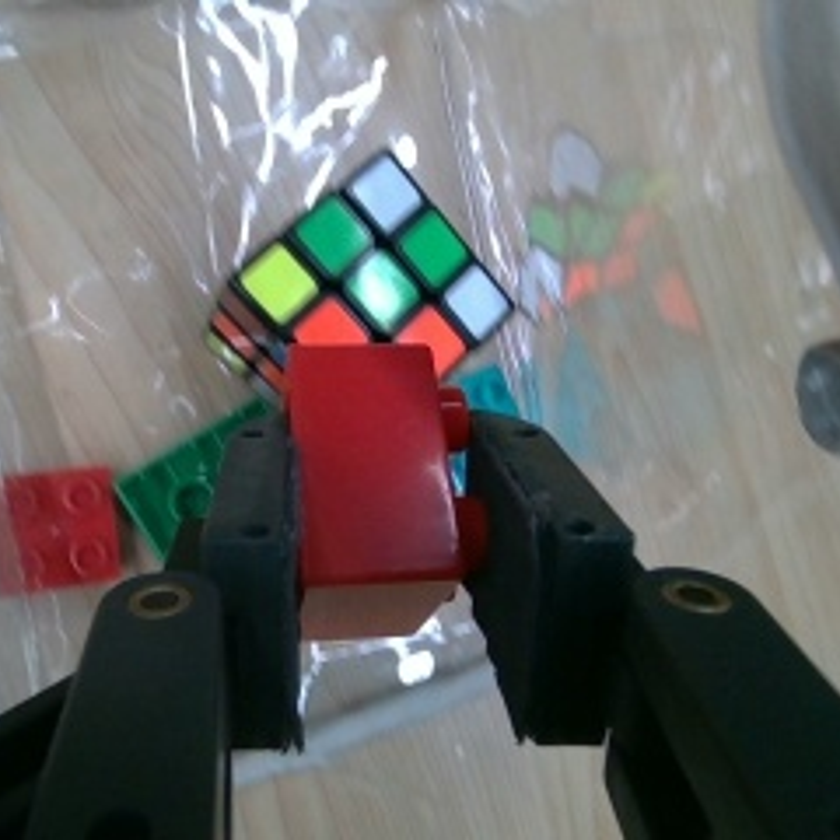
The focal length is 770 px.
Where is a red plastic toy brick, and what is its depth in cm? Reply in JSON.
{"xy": [57, 544], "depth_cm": 20.1}
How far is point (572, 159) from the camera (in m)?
0.283
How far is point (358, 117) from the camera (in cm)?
25.8
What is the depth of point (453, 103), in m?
0.269
